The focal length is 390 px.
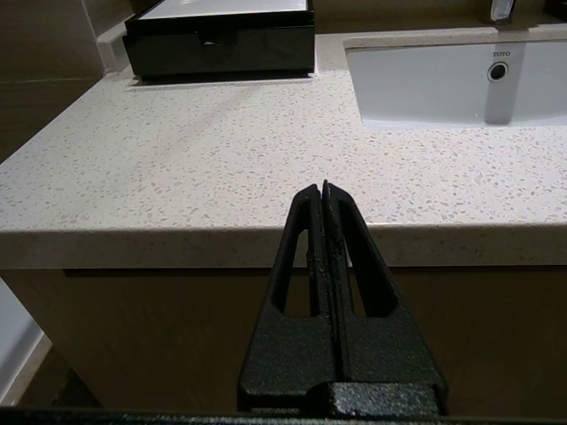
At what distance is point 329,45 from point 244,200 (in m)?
0.36

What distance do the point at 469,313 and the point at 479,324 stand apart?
2.0cm

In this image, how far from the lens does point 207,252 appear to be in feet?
0.87

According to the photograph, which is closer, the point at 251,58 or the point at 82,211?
the point at 82,211

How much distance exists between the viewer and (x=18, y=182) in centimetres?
31.2

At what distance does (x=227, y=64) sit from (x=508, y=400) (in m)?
0.49

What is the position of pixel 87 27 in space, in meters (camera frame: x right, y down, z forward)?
(-0.240, -0.227, 0.476)

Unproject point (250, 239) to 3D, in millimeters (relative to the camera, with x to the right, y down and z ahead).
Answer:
(-22, 18, 256)

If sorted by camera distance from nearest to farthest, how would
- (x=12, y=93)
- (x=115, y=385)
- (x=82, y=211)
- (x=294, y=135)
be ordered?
(x=82, y=211), (x=294, y=135), (x=115, y=385), (x=12, y=93)

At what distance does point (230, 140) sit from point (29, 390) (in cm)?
37.5

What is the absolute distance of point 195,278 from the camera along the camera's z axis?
29.7cm

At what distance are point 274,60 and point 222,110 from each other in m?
0.10

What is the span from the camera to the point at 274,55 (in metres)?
0.44

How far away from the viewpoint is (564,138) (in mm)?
311

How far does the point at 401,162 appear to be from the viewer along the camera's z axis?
0.30m

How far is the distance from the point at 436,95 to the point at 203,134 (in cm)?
40.4

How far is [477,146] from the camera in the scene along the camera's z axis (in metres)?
0.31

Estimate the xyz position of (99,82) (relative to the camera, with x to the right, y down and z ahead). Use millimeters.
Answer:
(-230, -163, 487)

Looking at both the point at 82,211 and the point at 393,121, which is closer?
the point at 82,211

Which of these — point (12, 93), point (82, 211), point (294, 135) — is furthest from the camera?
point (12, 93)

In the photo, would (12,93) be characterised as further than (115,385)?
Yes

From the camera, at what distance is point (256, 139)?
1.118 ft

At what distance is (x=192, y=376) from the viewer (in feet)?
1.34
